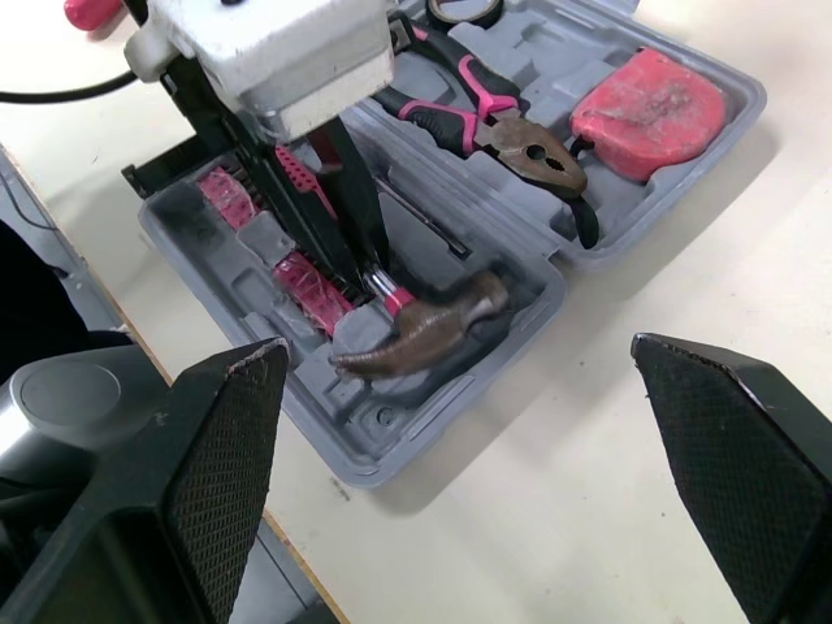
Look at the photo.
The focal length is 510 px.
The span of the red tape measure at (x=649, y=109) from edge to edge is 5.8 cm.
